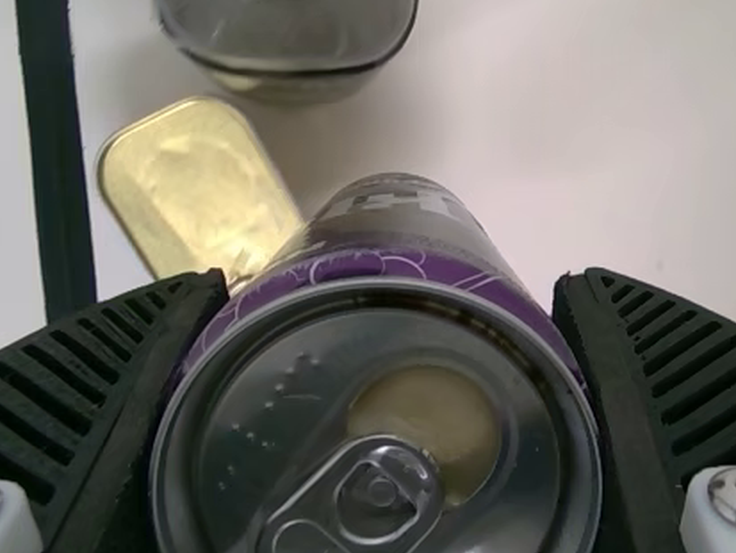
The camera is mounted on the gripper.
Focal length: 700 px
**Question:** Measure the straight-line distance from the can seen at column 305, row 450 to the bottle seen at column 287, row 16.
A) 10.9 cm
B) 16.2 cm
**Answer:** A) 10.9 cm

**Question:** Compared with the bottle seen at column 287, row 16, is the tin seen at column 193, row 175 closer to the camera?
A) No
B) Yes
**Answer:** A) No

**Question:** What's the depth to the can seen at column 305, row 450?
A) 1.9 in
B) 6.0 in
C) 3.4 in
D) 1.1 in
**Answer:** C) 3.4 in

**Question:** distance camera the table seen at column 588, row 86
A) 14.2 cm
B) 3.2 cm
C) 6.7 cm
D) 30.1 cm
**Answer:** D) 30.1 cm

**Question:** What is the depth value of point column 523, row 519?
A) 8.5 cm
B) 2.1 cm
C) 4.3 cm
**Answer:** A) 8.5 cm

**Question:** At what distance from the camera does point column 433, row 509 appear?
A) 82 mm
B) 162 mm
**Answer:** A) 82 mm

